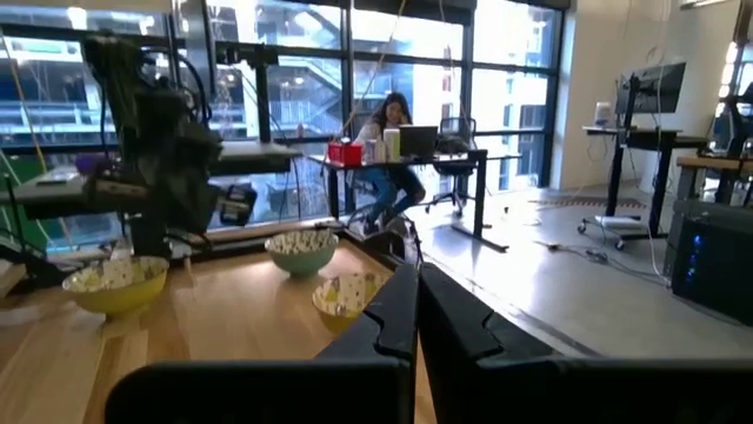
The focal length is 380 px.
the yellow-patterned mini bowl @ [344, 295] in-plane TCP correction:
6.2 centimetres left, 21.6 centimetres down
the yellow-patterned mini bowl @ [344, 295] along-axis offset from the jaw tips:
33.5 centimetres
